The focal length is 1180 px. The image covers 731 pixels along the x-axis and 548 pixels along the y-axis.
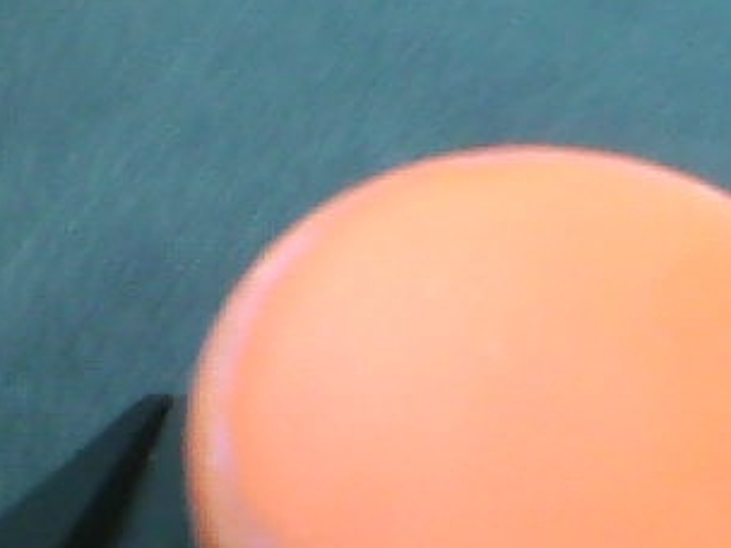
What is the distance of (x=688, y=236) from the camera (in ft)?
0.279

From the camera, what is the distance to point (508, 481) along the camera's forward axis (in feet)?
0.236

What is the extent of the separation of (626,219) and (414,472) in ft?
0.087

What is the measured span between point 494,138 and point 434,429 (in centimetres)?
15.1

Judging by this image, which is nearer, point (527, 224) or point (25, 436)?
point (527, 224)

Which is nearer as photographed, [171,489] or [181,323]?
[171,489]

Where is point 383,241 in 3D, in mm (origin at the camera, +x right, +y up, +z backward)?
(1, 2, -86)

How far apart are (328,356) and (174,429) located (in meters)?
0.029

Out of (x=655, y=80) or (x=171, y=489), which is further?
(x=655, y=80)

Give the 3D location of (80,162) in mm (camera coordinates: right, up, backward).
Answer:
(-49, 20, -212)

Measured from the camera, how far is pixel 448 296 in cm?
8.2

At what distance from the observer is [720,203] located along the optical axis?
0.087m

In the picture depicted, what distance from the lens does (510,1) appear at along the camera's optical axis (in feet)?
0.811

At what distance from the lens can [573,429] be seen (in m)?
0.074

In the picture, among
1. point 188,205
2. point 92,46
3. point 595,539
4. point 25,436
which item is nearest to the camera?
point 595,539

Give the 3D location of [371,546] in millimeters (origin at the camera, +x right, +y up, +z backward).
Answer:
(1, -15, -70)

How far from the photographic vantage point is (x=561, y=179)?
90mm

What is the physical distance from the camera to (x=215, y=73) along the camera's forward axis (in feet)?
0.746

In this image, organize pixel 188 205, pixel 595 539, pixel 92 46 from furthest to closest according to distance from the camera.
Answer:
pixel 92 46
pixel 188 205
pixel 595 539

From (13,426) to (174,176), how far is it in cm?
5.1

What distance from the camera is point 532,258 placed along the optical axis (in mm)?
85
